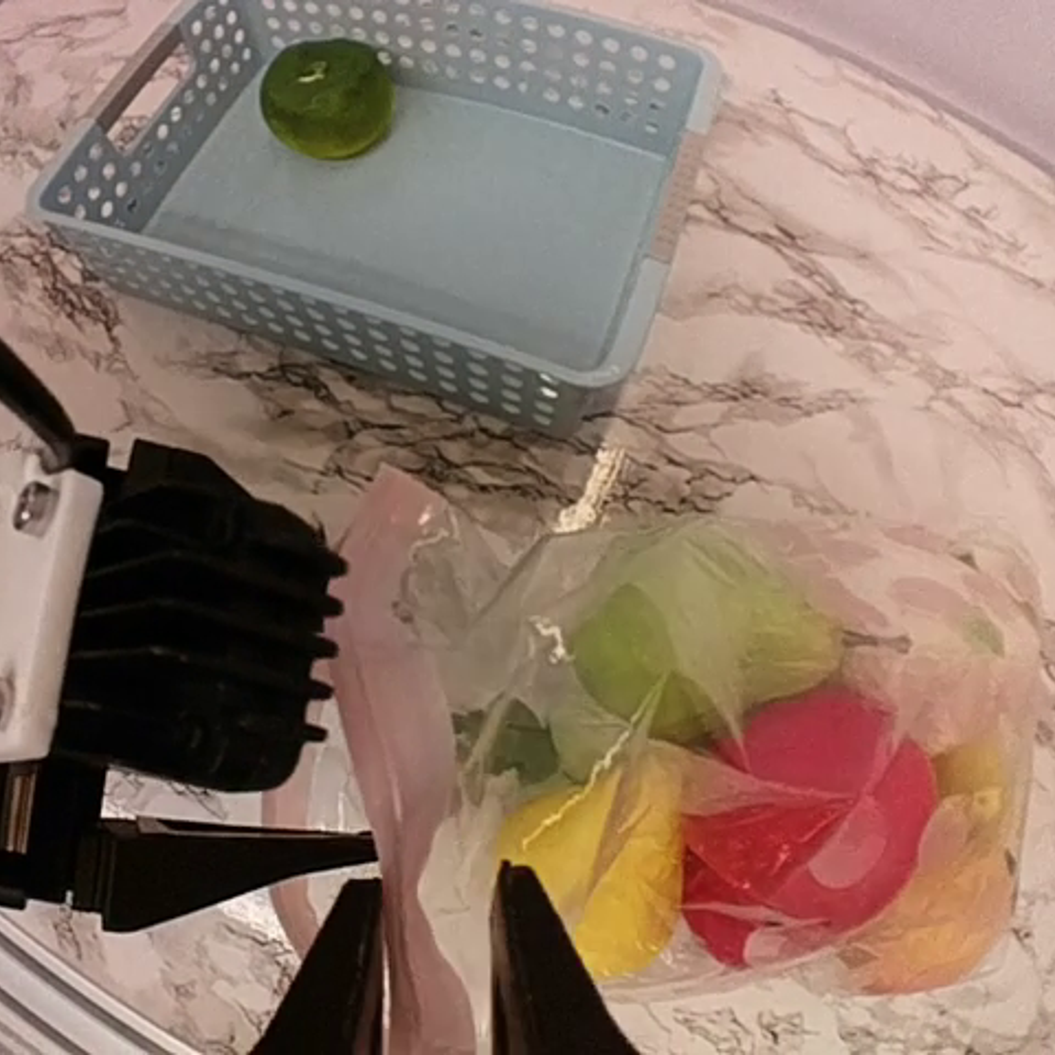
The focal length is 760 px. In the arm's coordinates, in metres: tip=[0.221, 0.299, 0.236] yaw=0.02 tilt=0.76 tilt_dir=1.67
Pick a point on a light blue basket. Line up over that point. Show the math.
Light blue basket: at (482, 262)
Where the gripper would land: (464, 792)
Offset right in the image ≈ 0.015 m
Offset up in the image ≈ 0.258 m
Image right, in the arm's axes = (cos(yaw), sin(yaw)) = (cos(0.02), sin(0.02)) = (1.000, 0.020)
Image up, in the arm's axes = (-sin(yaw), cos(yaw)) = (-0.020, 1.000)
Move = offset right × image right + offset up × image up = 0.015 × (1.000, 0.020) + 0.258 × (-0.020, 1.000) = (0.010, 0.258) m
Target = tip + move = (0.221, 0.299) + (0.010, 0.258) = (0.231, 0.557) m
Length of the move = √(0.010² + 0.258²) = 0.258 m
Lined up already (within 0.02 m)? 0.258 ≥ 0.02, so no
